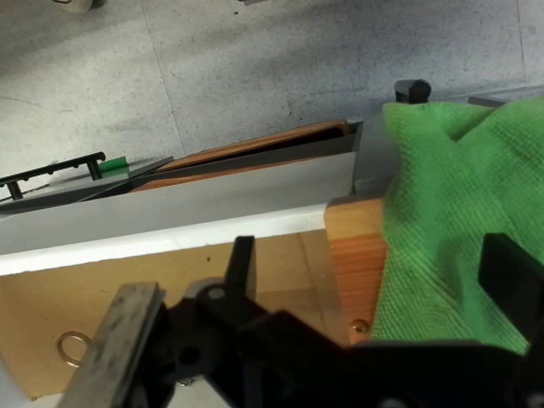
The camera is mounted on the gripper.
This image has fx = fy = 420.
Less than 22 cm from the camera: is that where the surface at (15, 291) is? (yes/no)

No.

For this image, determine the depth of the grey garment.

I can't see the grey garment here.

